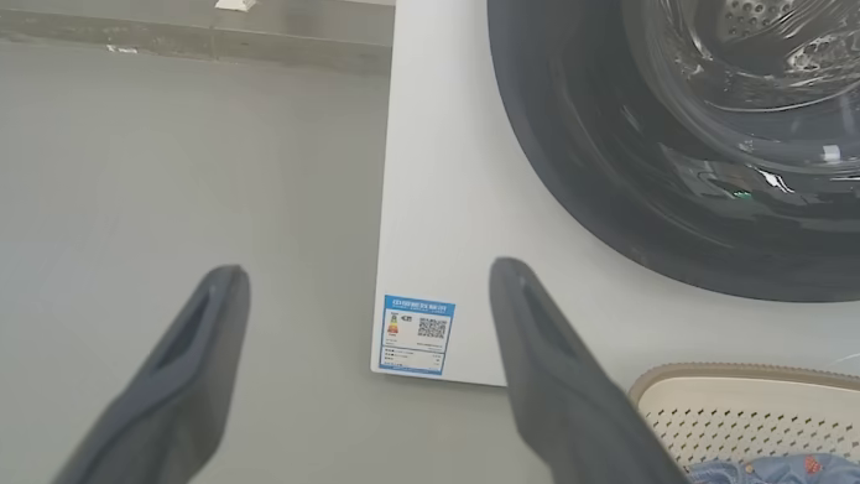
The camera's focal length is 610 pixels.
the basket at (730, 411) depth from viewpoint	20.2 in
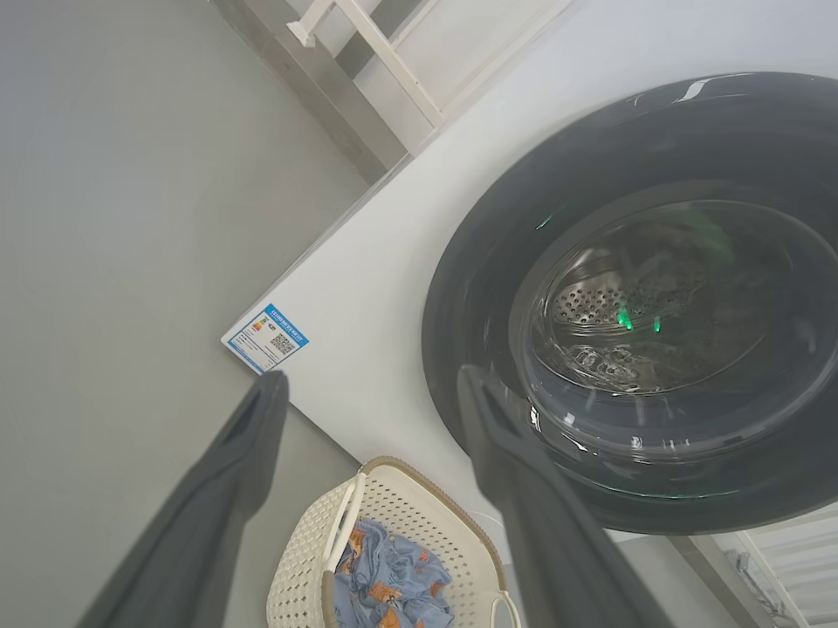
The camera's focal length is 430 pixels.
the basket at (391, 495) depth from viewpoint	21.7 in
